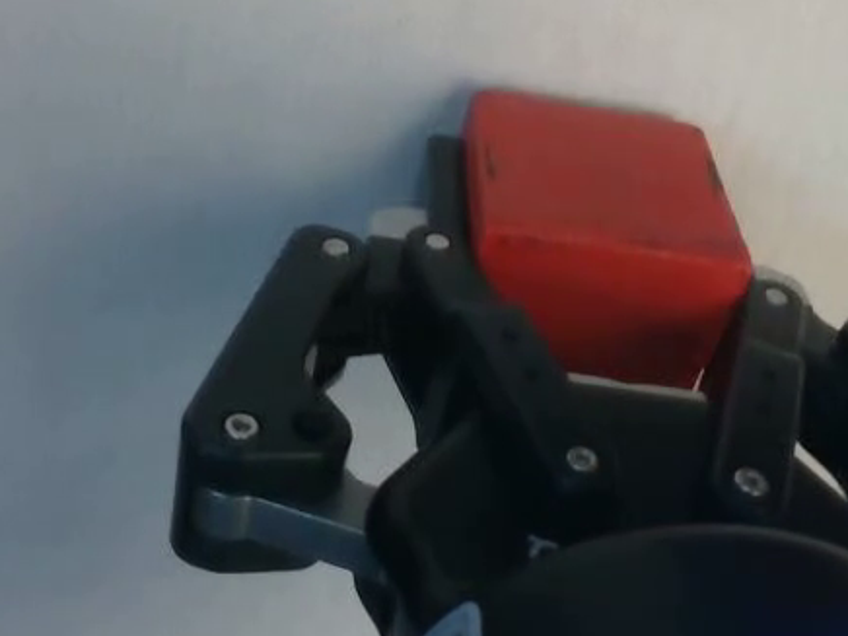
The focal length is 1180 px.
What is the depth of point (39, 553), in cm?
35.1
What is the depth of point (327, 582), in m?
0.36
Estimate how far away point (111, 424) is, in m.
0.32
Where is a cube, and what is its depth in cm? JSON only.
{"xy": [600, 230], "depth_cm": 21.4}
